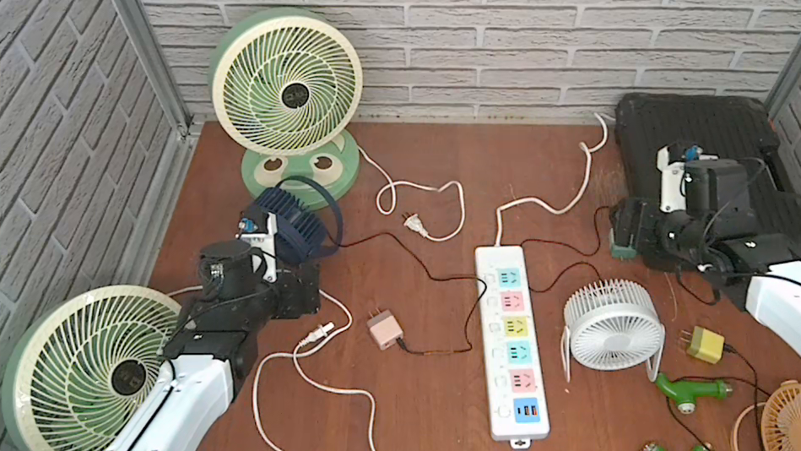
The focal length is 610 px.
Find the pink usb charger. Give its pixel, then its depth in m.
(384, 326), 0.927 m
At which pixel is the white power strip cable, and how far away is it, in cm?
(594, 149), 118.2 cm
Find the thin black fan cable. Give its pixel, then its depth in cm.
(367, 239), 102.0 cm
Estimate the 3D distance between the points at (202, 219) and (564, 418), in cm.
68.7
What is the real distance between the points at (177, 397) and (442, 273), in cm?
53.0
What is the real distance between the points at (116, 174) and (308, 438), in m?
0.557
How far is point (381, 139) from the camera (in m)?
1.212
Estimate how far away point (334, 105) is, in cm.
99.0
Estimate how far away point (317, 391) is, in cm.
88.3
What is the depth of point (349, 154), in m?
1.151
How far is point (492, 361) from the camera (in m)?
0.891
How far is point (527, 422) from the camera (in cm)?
83.5
